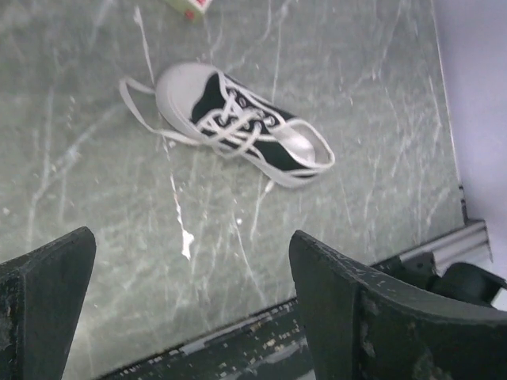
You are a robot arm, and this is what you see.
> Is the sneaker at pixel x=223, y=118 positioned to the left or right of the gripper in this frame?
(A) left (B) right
(B)
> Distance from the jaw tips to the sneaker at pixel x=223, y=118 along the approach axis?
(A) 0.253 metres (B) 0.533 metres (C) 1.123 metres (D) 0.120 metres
(A)
